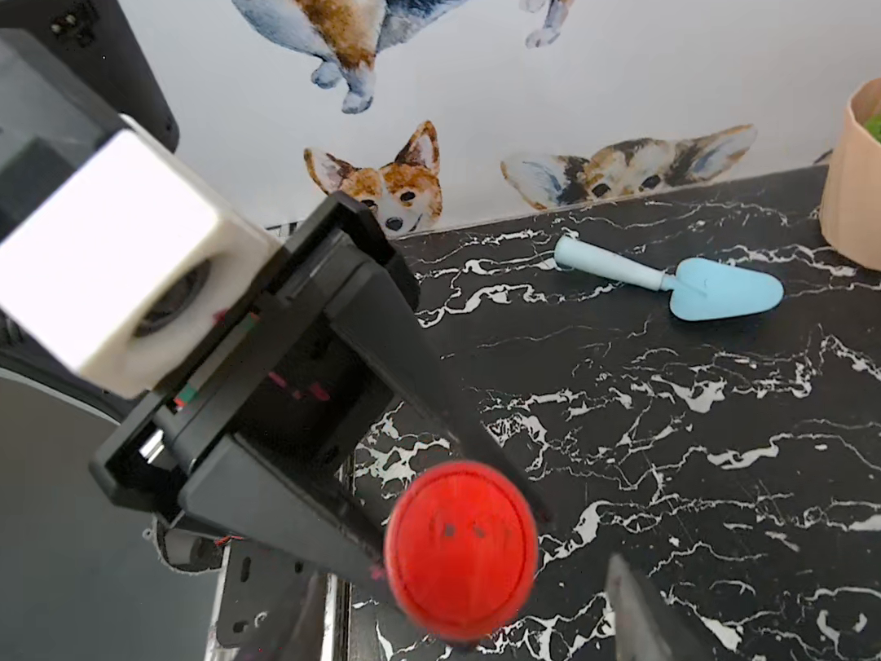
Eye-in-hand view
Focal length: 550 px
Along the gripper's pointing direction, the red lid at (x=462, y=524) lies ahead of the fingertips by 1.9cm.
